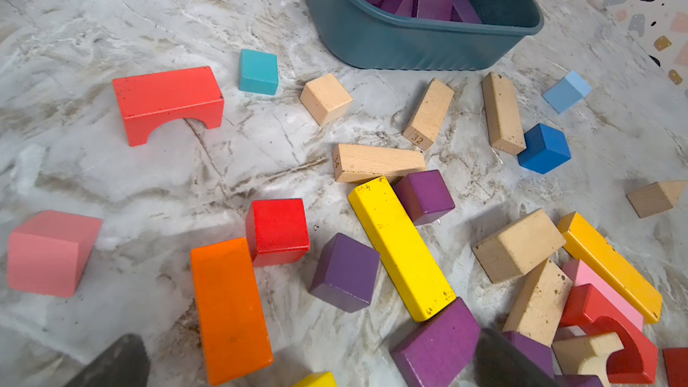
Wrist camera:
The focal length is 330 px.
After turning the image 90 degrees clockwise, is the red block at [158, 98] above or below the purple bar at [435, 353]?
Above.

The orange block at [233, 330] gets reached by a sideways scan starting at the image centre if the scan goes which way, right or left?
Left.

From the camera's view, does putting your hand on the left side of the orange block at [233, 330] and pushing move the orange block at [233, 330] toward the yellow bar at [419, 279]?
Yes.

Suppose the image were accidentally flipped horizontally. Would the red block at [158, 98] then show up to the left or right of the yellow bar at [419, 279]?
Right.

